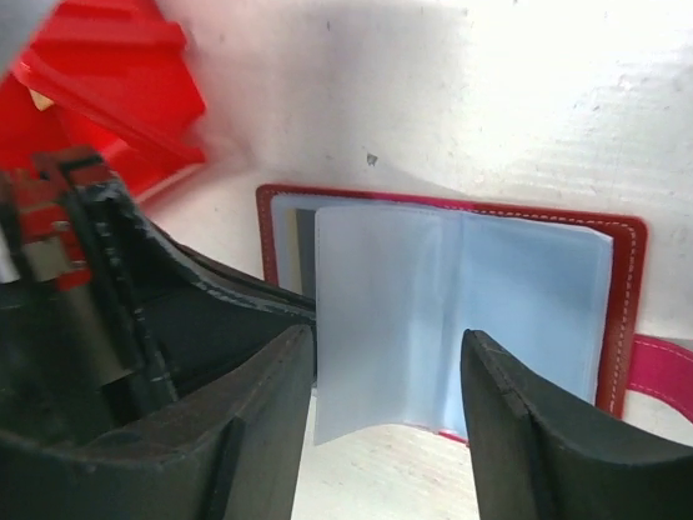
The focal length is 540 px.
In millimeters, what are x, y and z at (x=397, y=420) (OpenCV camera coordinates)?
(22, 67, 225)

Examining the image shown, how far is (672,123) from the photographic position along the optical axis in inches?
6.05

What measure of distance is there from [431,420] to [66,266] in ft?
0.497

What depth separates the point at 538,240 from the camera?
18.4 centimetres

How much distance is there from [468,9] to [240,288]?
119 millimetres

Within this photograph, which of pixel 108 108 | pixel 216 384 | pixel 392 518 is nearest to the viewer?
pixel 216 384

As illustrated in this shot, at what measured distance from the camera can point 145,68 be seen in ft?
0.755

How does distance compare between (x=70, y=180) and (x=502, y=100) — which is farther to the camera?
(x=502, y=100)

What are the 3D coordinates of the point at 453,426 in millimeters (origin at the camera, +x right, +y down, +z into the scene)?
(45, 70, 222)

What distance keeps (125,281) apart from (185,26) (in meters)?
0.148

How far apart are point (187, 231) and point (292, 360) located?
0.185 m

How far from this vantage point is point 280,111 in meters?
0.232

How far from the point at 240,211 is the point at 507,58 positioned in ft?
0.465

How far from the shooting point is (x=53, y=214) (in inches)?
5.07

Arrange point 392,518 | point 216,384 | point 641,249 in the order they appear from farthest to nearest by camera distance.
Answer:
point 392,518
point 641,249
point 216,384

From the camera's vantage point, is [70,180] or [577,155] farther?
[577,155]

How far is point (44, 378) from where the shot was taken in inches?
5.30

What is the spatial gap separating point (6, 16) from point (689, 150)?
6.87 inches

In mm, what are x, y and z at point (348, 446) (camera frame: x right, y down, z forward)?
(2, 94, 272)

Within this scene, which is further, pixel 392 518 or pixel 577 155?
pixel 392 518

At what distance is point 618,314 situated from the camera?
0.577ft

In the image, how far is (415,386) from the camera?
219mm

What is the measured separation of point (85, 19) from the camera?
0.680ft
